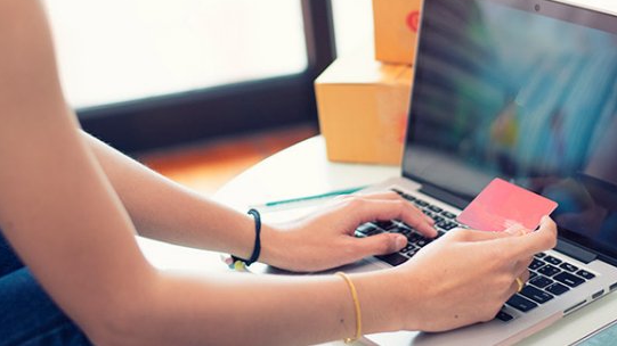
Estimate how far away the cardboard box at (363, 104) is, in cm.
142.7
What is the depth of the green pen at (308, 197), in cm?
129.5
